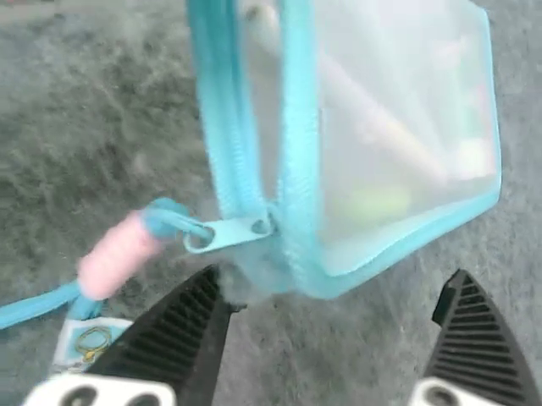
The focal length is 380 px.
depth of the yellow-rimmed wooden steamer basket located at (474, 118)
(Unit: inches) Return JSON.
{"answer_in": null}
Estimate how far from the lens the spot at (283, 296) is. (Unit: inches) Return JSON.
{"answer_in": 7.8}
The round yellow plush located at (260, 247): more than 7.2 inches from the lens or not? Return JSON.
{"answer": null}
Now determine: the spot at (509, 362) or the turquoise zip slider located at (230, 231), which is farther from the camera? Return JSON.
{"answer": "turquoise zip slider located at (230, 231)"}
